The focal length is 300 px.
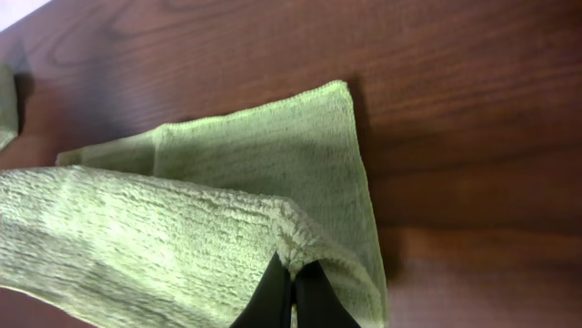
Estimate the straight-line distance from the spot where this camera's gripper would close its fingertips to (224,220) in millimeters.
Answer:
63

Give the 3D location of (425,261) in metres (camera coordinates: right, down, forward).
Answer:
(0.065, 0.047, 0.140)

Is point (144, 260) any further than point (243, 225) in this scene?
Yes

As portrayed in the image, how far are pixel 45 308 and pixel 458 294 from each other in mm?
319

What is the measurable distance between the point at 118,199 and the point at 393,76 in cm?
18.1

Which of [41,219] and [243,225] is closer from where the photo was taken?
[243,225]

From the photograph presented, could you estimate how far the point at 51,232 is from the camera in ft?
0.71

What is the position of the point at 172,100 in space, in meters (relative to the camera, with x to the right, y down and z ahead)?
(-0.098, -0.052, 0.248)

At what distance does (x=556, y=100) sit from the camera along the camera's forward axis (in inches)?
5.21

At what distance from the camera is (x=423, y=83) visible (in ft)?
0.53

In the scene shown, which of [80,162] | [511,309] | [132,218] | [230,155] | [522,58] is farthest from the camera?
[80,162]

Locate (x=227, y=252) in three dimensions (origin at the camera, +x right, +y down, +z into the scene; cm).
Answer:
(-3.0, 4.5, 14.7)

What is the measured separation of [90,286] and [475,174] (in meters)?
0.24

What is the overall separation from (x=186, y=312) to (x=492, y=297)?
159 millimetres

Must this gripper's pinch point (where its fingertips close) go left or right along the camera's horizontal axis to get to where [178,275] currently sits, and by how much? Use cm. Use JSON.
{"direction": "left", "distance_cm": 6.2}

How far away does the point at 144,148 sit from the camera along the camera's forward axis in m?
0.24

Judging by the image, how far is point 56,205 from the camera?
0.21 m

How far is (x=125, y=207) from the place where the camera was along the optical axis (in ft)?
0.59

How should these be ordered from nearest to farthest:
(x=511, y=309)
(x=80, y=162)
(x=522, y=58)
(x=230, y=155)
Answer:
(x=511, y=309) → (x=522, y=58) → (x=230, y=155) → (x=80, y=162)

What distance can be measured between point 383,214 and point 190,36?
22.0 cm

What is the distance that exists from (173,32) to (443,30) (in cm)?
22.6

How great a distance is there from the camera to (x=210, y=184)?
20.0 cm

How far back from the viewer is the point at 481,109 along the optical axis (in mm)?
145

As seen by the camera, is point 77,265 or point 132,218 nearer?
point 132,218

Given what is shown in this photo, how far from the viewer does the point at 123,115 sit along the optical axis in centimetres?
27.3

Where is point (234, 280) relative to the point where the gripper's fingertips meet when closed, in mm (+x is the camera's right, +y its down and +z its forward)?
(-27, 24, 53)

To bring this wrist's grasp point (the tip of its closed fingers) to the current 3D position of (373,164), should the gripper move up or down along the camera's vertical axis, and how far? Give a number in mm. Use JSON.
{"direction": "up", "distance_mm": 34}
